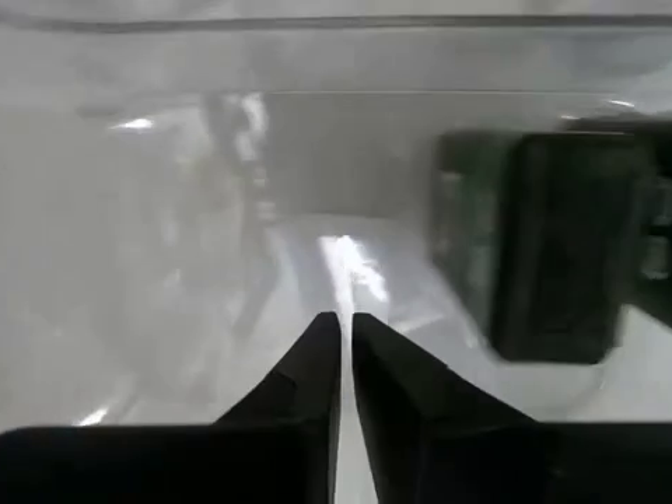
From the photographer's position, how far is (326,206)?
19.6 centimetres

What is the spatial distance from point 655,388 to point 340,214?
166mm

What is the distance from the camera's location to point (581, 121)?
18.6 centimetres

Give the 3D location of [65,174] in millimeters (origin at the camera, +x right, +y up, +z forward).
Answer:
(-121, 35, 193)

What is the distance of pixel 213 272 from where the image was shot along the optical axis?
20.4 cm

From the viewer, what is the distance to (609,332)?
0.384ft

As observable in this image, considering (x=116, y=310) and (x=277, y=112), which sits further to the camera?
(x=116, y=310)

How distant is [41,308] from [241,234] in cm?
10.9

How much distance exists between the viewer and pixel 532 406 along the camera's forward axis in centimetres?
22.0

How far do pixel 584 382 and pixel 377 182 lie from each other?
0.442ft

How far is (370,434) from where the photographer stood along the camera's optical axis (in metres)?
0.089

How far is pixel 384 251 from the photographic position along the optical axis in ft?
0.658

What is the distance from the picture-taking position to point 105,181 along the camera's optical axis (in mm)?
194

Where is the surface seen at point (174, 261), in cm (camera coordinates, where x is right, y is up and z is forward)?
(-7.4, -0.4, 20.3)

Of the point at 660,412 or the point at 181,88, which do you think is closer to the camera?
the point at 181,88

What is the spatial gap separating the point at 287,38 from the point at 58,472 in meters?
0.177

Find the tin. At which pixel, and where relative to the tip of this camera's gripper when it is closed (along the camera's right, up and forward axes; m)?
[550, 245], offset (0.049, 0.020, 0.003)
